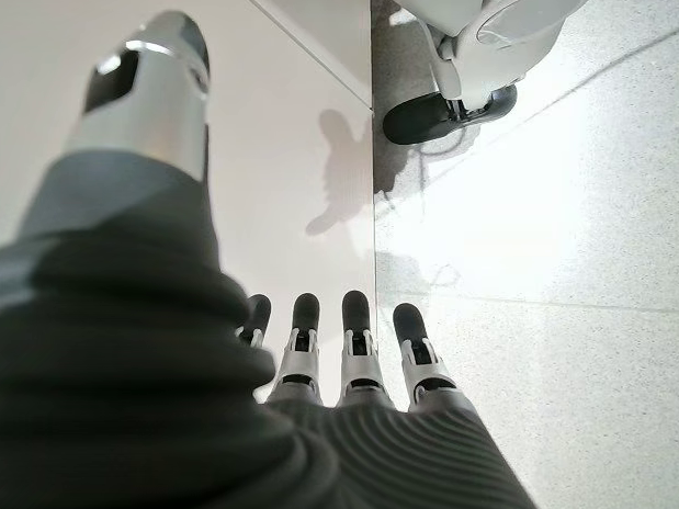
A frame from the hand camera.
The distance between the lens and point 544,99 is forty-eight centimetres.
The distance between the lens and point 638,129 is forty-six centimetres.
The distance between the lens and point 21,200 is ten centimetres.
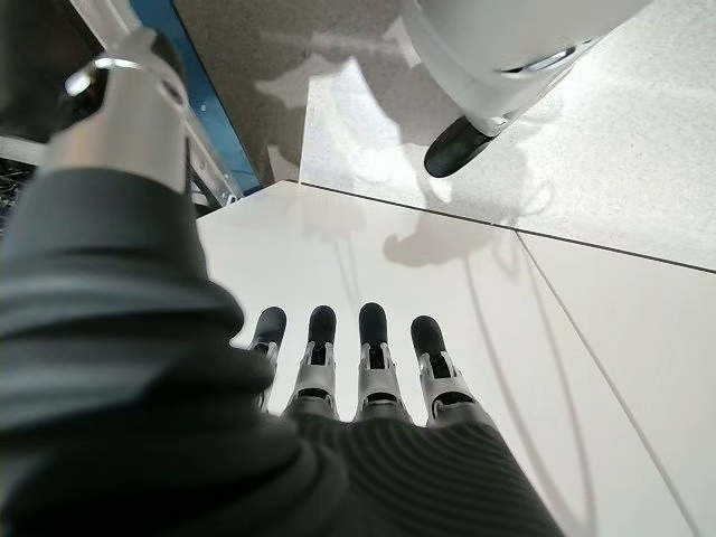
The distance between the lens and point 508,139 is fifty-six centimetres.
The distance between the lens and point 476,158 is fifty-eight centimetres.
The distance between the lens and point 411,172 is sixty centimetres.
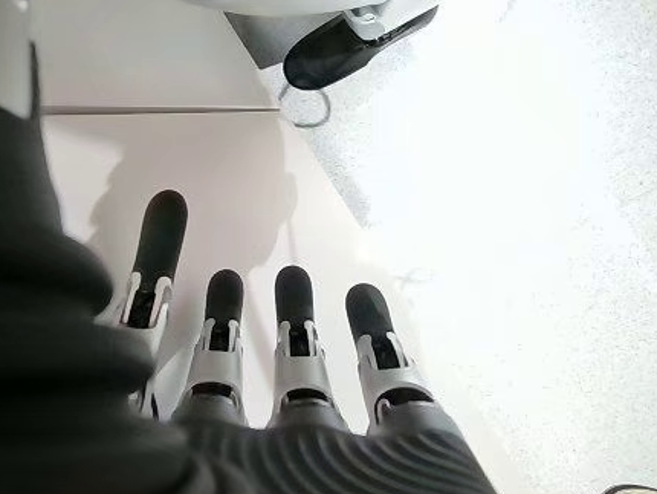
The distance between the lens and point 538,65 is fifty-five centimetres.
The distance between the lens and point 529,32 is fifty-four centimetres.
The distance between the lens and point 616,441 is sixty-seven centimetres.
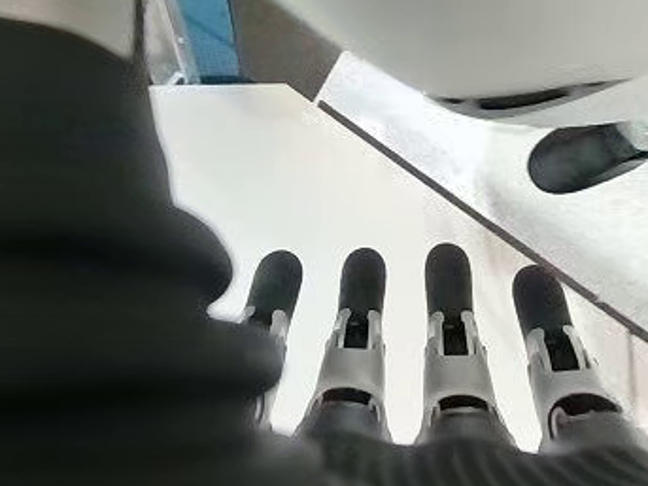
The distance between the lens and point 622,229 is fifty-three centimetres.
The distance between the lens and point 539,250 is fifty-seven centimetres.
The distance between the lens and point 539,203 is fifty-six centimetres.
